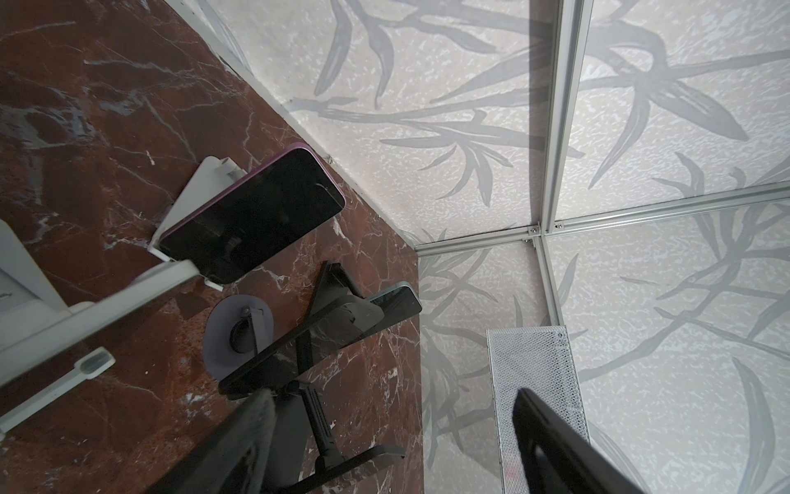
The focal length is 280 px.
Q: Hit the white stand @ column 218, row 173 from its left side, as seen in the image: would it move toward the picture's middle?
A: yes
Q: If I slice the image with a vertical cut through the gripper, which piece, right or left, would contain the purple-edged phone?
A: left
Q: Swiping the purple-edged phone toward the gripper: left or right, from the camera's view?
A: right
